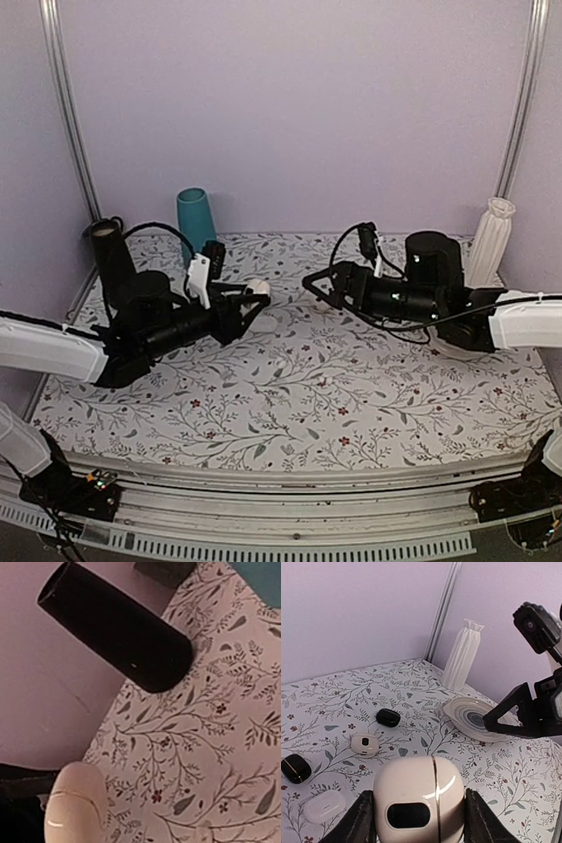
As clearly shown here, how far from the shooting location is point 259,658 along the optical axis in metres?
0.484

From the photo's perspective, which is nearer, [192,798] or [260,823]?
[260,823]

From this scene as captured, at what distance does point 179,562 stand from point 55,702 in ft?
1.094

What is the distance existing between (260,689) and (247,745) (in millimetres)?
68

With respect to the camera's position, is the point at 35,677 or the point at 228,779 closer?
the point at 228,779

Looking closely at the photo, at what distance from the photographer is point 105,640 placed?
0.547 m

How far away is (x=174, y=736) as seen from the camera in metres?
0.535

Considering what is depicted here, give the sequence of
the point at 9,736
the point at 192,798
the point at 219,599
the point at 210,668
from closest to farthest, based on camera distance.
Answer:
the point at 192,798, the point at 210,668, the point at 219,599, the point at 9,736

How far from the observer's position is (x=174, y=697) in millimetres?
581

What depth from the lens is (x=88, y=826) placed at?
164 millimetres

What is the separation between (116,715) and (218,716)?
235 mm

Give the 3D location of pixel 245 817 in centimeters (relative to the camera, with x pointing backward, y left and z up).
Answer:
(-38.0, -9.7, -10.5)

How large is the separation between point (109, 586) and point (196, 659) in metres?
0.156

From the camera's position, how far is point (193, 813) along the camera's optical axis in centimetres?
43.5

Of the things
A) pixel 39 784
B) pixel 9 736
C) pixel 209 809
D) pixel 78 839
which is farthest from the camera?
pixel 9 736

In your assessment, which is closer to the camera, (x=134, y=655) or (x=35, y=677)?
(x=134, y=655)

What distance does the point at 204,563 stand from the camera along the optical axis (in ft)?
2.408

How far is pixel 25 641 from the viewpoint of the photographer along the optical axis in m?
0.712

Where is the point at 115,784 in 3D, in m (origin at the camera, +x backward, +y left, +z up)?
(-0.583, 0.035, -0.112)

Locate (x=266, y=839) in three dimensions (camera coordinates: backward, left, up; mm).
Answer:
(-347, -109, -118)

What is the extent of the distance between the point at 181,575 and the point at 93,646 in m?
0.283

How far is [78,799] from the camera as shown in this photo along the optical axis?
166 millimetres

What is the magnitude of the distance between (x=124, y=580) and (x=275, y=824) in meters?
0.575
